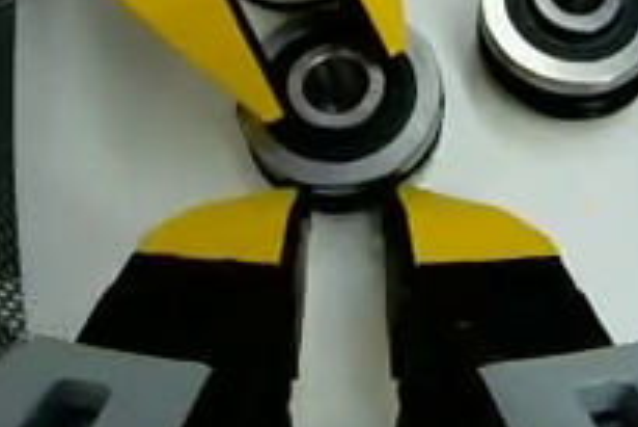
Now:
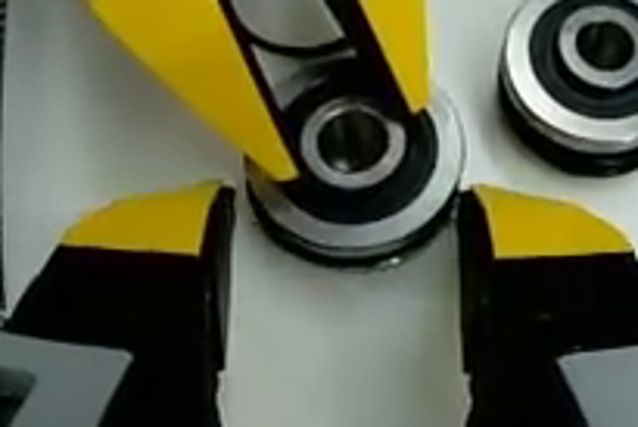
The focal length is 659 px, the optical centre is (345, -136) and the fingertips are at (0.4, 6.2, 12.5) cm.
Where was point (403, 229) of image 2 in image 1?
[383, 167]
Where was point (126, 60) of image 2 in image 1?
[121, 12]
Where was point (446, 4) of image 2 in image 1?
out of view
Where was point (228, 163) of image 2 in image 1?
[222, 109]
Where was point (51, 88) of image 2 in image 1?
[59, 52]
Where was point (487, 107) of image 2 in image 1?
[466, 50]
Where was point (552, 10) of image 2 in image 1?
out of view
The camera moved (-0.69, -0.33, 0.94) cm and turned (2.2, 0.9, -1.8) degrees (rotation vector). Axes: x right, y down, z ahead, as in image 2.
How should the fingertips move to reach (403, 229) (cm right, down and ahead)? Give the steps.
In image 1: (383, 167)
Lens distortion: too large to triangulate
Depth ~ 10.3 cm
Right of the camera ~ 1.0 cm
Down from the camera ~ 6.4 cm
Offset = (right, down, depth) - fingertips = (1.0, 6.4, 10.3) - (0.4, 6.2, 12.5) = (0.6, 0.2, -2.2) cm
If I closed now, would that point be between the fingertips? yes
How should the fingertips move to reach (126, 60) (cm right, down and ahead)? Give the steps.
In image 1: (121, 12)
Lens distortion: too large to triangulate
Depth ~ 15.2 cm
Right of the camera ~ -5.4 cm
Down from the camera ~ 4.9 cm
Offset = (right, down, depth) - fingertips = (-5.4, 4.9, 15.2) - (0.4, 6.2, 12.5) = (-5.8, -1.3, 2.7) cm
If I closed now, would that point be between the fingertips? no
